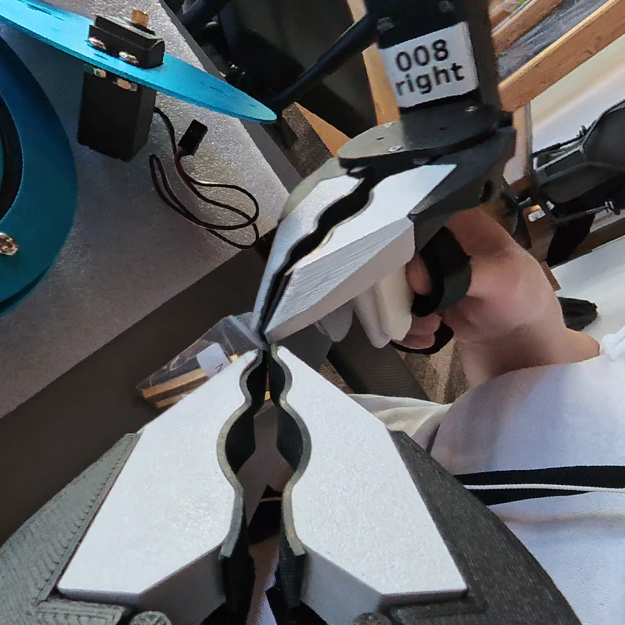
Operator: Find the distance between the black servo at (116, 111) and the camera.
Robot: From the lens, the black servo at (116, 111) is about 16.6 cm away.
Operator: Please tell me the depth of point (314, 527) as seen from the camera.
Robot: Measured from the camera, point (314, 527) is 6.9 cm away.
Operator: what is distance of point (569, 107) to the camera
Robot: Along the camera's viewing axis, point (569, 107) is 573.7 cm out.
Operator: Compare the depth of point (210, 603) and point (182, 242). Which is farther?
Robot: Checking point (210, 603) against point (182, 242), the farther from the camera turns out to be point (182, 242).
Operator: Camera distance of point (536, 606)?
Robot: From the viewpoint of this photo, point (536, 606) is 5.9 cm away.
